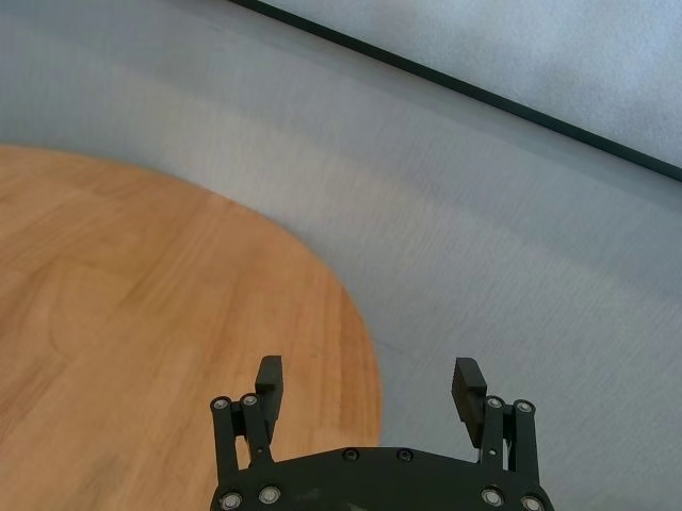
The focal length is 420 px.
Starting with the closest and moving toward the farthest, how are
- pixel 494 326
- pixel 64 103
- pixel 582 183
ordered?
pixel 582 183, pixel 494 326, pixel 64 103

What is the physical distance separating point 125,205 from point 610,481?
2.529 feet

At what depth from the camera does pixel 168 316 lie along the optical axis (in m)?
0.359

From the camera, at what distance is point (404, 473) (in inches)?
4.09

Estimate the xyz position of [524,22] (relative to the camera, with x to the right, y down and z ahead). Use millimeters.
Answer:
(181, -232, 410)

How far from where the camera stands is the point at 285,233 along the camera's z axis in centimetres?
56.2

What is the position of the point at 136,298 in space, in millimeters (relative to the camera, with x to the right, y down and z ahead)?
(-178, 35, 365)

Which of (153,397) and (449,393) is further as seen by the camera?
(449,393)

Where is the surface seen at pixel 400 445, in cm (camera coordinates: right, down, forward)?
(9.8, 31.0, 69.1)

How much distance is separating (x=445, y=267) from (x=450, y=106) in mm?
200

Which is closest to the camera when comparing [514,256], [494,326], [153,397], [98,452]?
[98,452]

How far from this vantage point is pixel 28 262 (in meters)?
0.357

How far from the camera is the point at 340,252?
58.5cm

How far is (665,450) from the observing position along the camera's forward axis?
57.4 cm

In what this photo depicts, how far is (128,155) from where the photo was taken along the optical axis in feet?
2.006

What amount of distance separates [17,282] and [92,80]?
372mm

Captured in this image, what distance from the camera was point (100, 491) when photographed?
0.228m

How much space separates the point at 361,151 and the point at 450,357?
0.315m

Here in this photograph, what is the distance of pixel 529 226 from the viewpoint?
505 mm

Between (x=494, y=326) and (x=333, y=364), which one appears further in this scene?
(x=494, y=326)

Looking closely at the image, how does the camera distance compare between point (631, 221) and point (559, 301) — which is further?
point (559, 301)

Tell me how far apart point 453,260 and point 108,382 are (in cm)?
41.0

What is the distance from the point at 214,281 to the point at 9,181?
257mm
